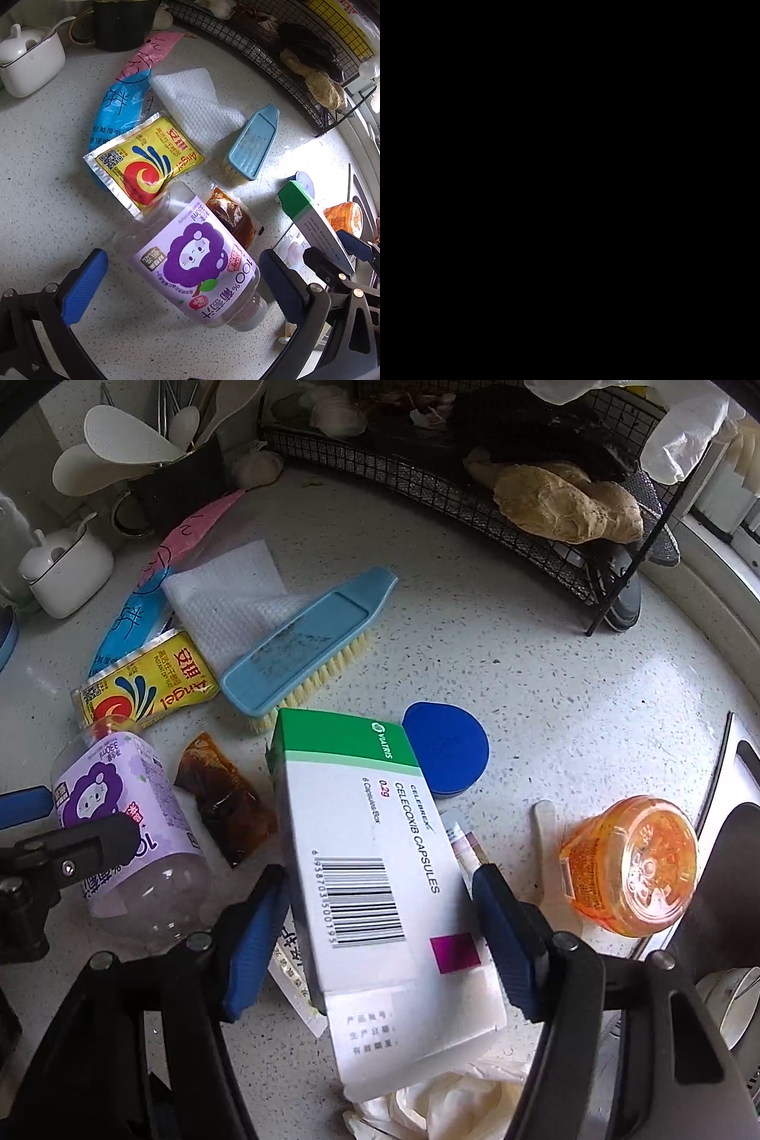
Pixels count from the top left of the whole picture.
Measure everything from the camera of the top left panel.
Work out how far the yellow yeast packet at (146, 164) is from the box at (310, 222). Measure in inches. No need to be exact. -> Looks like 6in.
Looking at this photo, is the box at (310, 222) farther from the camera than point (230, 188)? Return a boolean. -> False
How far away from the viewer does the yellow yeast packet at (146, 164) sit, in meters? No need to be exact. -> Maybe 0.14m.
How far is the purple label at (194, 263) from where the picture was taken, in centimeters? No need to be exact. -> Estimated at 10cm.
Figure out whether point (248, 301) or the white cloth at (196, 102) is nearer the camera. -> I'd say point (248, 301).
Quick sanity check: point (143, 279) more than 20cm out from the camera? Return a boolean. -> False
